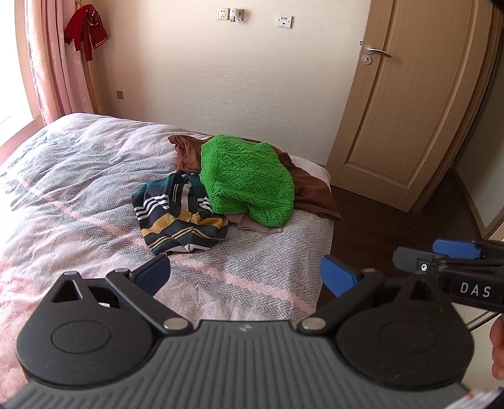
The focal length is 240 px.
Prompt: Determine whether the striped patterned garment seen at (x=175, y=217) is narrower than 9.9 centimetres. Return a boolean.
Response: false

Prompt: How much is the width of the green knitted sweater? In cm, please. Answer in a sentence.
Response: That'd be about 26.3 centimetres.

